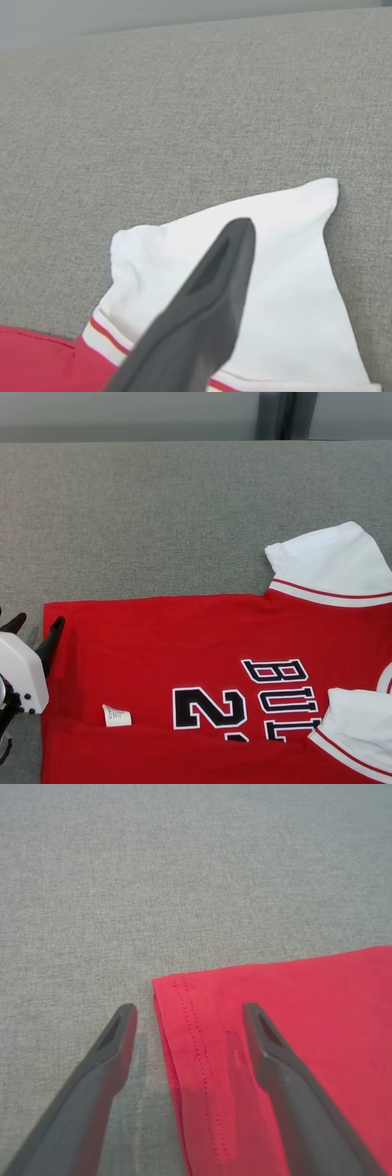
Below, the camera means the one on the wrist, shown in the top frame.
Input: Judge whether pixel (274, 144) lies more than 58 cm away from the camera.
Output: No.
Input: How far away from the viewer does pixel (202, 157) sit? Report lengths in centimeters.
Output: The camera sees pixel (202, 157) at a depth of 30.4 cm.
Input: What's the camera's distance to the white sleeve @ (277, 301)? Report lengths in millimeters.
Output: Relative to the camera, the white sleeve @ (277, 301) sits at a depth of 220 mm.
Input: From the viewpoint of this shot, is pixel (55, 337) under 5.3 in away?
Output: No.
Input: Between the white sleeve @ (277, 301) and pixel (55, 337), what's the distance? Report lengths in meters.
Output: A straight line from the white sleeve @ (277, 301) to pixel (55, 337) would be 0.136 m long.
